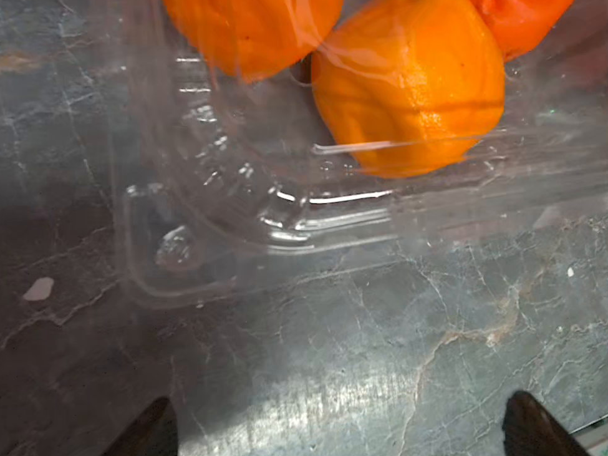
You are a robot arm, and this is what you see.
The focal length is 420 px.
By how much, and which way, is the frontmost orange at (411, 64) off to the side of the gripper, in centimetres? It's 2.3 cm right.
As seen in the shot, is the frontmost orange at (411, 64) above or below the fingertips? In the shot, the frontmost orange at (411, 64) is above the fingertips.
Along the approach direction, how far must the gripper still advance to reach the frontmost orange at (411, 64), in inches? The frontmost orange at (411, 64) is 3.1 in ahead.
